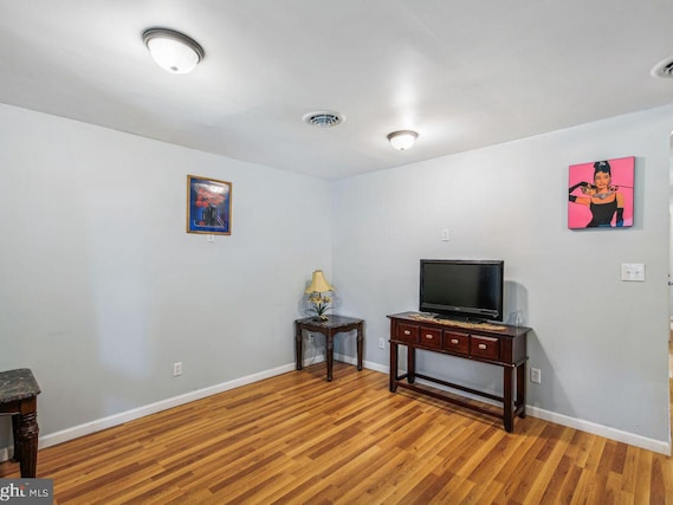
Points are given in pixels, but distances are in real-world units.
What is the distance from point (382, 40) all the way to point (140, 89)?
57.7 inches

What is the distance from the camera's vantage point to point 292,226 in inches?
164

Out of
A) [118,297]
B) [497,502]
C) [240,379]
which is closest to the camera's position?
[497,502]

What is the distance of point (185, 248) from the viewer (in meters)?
3.27

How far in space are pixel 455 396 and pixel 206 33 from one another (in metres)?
3.32

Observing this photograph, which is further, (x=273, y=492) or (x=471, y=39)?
(x=273, y=492)

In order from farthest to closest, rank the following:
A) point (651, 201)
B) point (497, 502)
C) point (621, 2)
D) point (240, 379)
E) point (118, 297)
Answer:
1. point (240, 379)
2. point (118, 297)
3. point (651, 201)
4. point (497, 502)
5. point (621, 2)

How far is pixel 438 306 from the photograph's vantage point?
127 inches

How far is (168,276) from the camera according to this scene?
316 centimetres

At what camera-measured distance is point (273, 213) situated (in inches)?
157

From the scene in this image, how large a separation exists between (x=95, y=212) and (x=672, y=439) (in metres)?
4.55

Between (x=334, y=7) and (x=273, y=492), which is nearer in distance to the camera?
(x=334, y=7)

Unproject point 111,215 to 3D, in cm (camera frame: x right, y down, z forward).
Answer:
(-175, -29, 284)

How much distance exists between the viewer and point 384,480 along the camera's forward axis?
2.08 meters

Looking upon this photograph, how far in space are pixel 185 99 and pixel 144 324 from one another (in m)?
1.84

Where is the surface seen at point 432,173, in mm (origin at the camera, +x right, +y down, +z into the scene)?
(979, -805, 3557)

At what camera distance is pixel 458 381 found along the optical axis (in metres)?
3.33

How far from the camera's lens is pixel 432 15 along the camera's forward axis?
1.45m

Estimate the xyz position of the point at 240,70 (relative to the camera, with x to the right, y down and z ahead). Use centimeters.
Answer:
(-51, -97, 191)

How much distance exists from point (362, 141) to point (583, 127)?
66.9 inches

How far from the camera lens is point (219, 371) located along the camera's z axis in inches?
138

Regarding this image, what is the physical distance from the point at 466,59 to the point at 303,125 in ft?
4.32

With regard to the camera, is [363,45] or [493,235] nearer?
[363,45]
